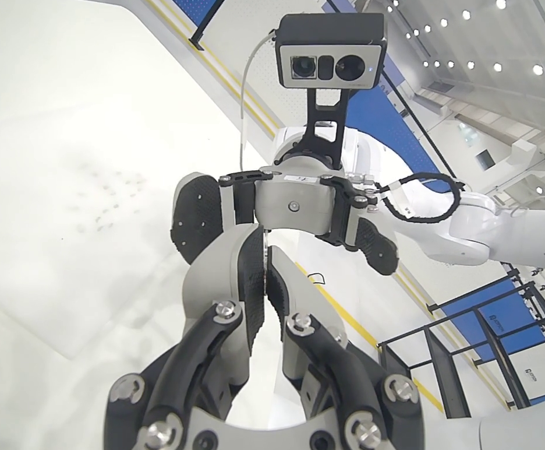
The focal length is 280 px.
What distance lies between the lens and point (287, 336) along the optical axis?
3.45 inches

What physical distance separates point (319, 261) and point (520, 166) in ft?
15.76

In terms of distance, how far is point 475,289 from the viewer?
360.1 cm

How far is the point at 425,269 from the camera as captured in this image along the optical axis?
12.549 ft

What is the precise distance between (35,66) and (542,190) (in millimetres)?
6585

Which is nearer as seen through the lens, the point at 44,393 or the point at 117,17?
the point at 44,393

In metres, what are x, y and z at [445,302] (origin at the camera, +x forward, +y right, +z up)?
(3.708, 2.384, -1.064)

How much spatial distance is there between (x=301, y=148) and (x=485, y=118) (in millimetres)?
6871

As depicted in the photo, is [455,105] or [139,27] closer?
[139,27]

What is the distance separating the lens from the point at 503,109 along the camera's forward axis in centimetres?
526.9

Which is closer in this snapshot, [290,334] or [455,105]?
[290,334]

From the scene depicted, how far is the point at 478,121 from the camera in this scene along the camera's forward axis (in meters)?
5.40

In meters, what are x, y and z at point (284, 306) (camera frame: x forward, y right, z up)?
(0.099, 0.004, -0.030)

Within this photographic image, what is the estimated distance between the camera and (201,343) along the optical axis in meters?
0.08

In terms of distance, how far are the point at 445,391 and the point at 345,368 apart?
187.9cm

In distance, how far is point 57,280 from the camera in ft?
0.71

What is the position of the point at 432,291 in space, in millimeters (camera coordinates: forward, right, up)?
(3839, 2267, -930)

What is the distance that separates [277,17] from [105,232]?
2936 millimetres

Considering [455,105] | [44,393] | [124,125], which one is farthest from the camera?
[455,105]

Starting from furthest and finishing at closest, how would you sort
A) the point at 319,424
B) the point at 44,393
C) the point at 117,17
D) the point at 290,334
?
the point at 117,17, the point at 44,393, the point at 290,334, the point at 319,424

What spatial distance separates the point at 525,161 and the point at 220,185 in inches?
251.78

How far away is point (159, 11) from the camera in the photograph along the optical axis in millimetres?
2617

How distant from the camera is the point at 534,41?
13.197 feet
